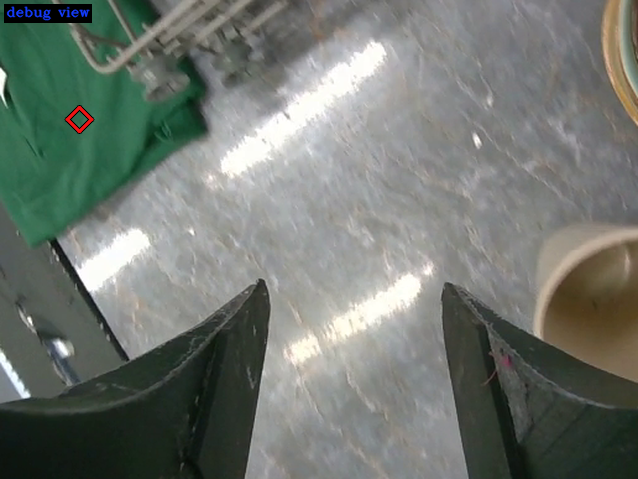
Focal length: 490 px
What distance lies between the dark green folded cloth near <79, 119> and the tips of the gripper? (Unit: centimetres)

33.7 centimetres

